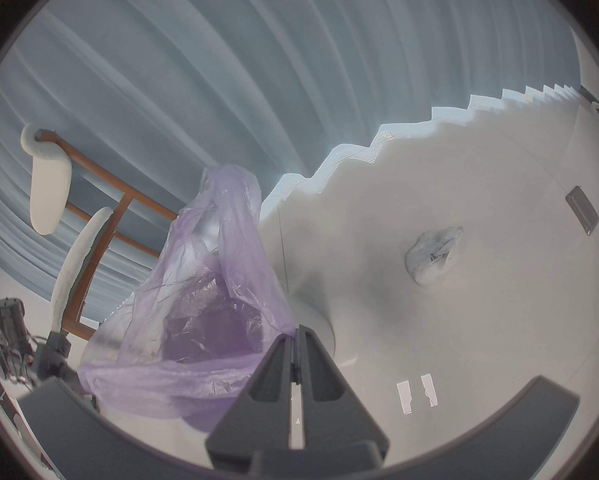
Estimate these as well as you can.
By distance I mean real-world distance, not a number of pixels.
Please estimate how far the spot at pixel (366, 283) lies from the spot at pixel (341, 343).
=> 129 millimeters.
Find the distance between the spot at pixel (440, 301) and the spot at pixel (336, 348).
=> 213 millimeters.
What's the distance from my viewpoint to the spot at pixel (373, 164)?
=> 474 millimeters.
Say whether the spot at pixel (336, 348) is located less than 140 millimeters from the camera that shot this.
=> No.
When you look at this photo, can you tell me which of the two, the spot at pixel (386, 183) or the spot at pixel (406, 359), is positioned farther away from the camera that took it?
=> The spot at pixel (386, 183).
